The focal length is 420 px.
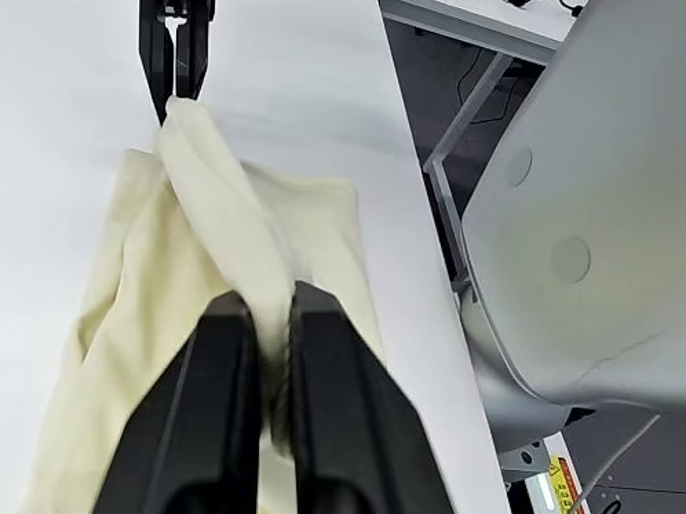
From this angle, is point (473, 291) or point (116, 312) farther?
point (473, 291)

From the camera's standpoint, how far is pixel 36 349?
0.188 m

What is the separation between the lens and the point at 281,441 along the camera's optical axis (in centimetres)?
7.4

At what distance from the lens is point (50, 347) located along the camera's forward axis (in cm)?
19.0

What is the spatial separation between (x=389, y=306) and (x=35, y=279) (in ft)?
0.697

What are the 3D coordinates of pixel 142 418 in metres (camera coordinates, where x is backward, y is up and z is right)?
(-0.060, -0.025, -0.031)

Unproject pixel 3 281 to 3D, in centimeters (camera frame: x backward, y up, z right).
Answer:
(-20.6, -1.3, -18.0)

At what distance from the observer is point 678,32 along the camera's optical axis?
191 mm

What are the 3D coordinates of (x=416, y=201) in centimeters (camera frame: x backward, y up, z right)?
(-37.1, 4.7, 6.3)

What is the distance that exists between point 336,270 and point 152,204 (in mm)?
125

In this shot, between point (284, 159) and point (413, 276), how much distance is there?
14.7 centimetres

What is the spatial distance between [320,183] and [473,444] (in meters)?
0.213

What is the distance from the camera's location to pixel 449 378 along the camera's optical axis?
26.6 cm

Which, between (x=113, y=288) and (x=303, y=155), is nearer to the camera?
(x=113, y=288)

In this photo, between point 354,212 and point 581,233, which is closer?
point 581,233

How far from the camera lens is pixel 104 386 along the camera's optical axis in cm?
18.2

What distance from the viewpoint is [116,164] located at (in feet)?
0.946

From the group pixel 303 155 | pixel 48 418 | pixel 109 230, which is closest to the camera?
pixel 48 418

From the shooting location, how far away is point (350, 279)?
0.924 feet

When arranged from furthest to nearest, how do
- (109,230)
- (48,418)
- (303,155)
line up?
(303,155), (109,230), (48,418)

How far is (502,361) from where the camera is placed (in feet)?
0.887

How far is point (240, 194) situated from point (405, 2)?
33.88 inches

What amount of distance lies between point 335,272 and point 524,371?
0.126 meters
